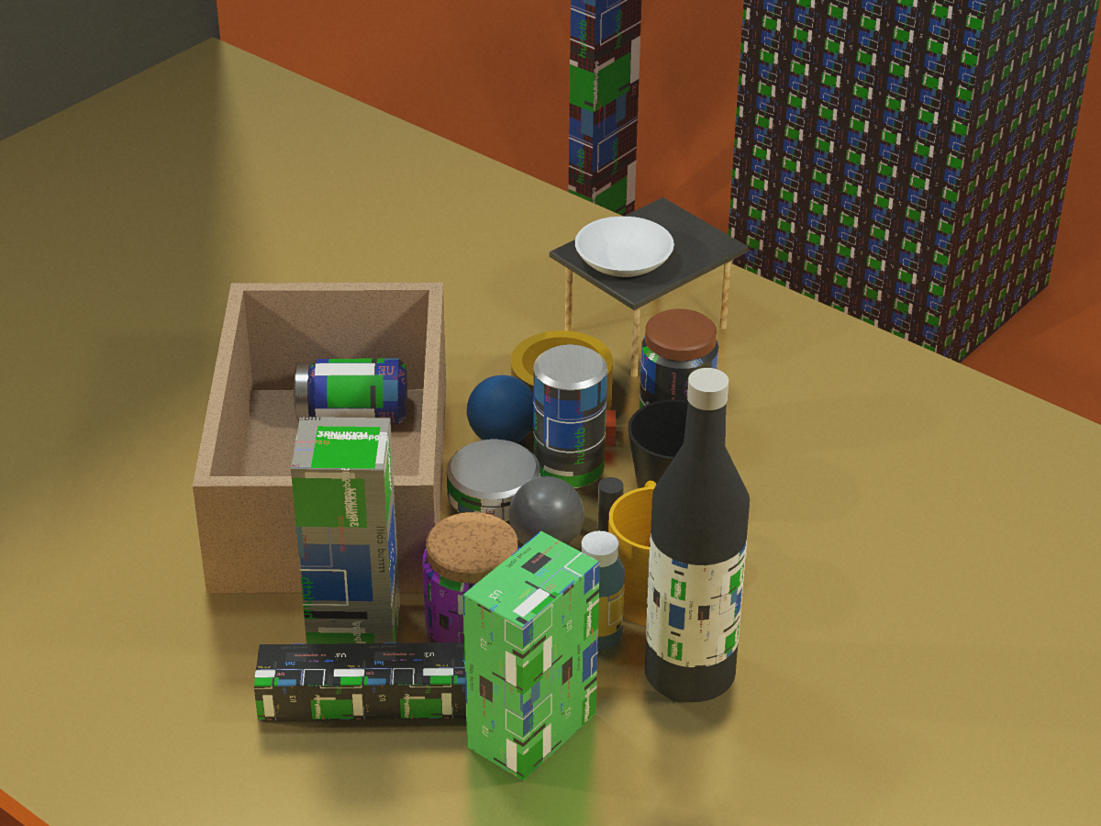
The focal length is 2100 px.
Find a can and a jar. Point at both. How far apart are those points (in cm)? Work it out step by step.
Can: at (489, 476), depth: about 189.2 cm
Jar: at (351, 388), depth: about 196.4 cm
Gap across the image: about 15.3 cm
Depth gap = 196.4 - 189.2 = 7.2 cm
Straight-line distance = sqrt(gap across the image^2 + depth gap^2) = sqrt(15.3^2 + 7.2^2) = 16.9 cm
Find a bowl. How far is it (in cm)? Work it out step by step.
Location: (624, 245)
Edges: (575, 246), (672, 246)
Apparent size = 672 - 575 = 97 px
Real size: about 9.5 cm
Distance from the camera = focal length * real size / apparent size = 2100 * 9.5 / 97 = 205.7 cm
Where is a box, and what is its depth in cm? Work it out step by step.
Location: (346, 530)
Edges: (297, 532), (396, 527)
Apparent size = sqrt((396 - 297)^2 + (532 - 527)^2) = 99 px
Real size: about 8.0 cm
Distance from the camera = focal length * real size / apparent size = 2100 * 8.0 / 99 = 169.7 cm
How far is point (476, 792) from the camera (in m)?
1.64
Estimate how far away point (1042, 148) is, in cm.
329.2
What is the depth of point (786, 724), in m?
1.70
